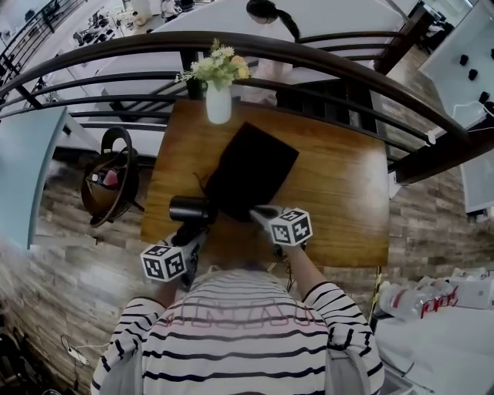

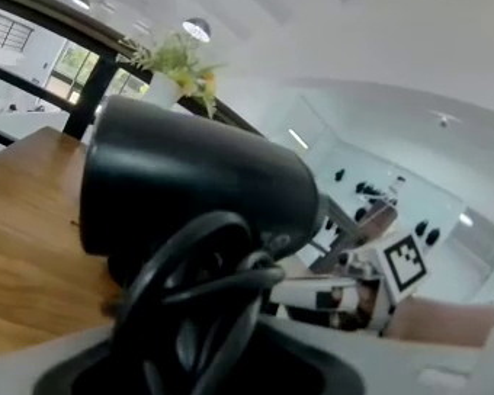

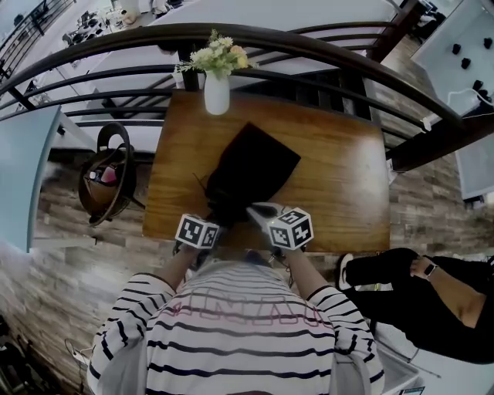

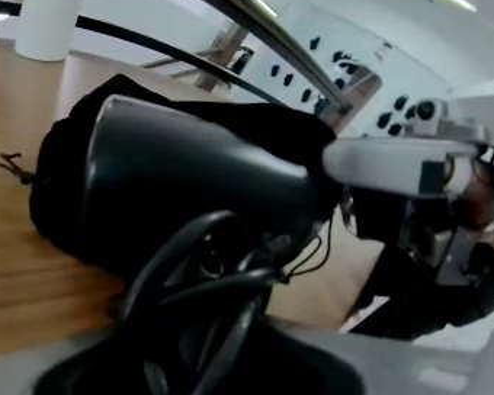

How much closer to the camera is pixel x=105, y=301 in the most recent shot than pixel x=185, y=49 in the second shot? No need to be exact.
259mm

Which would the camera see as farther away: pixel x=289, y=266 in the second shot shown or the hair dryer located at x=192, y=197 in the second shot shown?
Pixel x=289, y=266 in the second shot shown

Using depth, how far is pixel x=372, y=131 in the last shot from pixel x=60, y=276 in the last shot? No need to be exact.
3795mm

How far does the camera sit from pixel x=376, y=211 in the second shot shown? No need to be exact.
1508mm

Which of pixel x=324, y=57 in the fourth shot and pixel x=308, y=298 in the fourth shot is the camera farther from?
Pixel x=324, y=57 in the fourth shot

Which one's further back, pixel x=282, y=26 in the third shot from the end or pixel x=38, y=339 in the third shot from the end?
Pixel x=282, y=26 in the third shot from the end

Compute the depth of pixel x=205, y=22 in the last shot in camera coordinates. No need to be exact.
1768mm

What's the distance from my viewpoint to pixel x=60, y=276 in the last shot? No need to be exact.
94mm

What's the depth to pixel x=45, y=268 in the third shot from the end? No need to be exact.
149mm

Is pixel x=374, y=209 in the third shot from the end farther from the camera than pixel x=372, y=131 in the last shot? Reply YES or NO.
NO

